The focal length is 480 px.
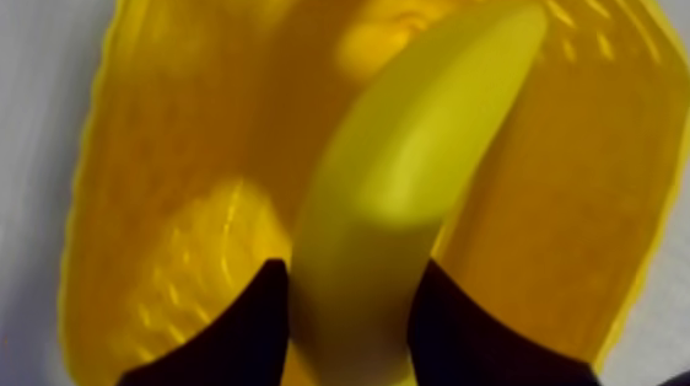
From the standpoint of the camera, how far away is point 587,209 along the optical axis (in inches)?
6.69

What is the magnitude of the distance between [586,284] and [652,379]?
0.675ft

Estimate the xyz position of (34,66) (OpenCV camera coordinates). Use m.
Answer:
(-0.189, -0.076, 0.238)

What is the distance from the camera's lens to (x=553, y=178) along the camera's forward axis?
19.6 centimetres

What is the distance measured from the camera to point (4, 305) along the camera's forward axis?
26.4 centimetres

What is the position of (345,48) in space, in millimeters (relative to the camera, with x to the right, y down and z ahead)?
(0, -71, 228)

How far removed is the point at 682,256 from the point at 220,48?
0.308 metres

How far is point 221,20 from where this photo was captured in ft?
0.613

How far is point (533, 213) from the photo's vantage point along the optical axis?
0.670ft

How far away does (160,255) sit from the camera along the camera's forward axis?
7.97 inches

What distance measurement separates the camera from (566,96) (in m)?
0.192

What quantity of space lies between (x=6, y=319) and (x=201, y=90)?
0.234m

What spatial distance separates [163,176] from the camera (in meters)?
0.188

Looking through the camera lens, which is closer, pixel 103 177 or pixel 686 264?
pixel 103 177

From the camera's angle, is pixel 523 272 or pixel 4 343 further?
pixel 4 343

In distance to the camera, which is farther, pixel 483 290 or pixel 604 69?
pixel 483 290

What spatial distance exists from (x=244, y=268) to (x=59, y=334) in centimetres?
14.9

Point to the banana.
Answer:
[408, 183]
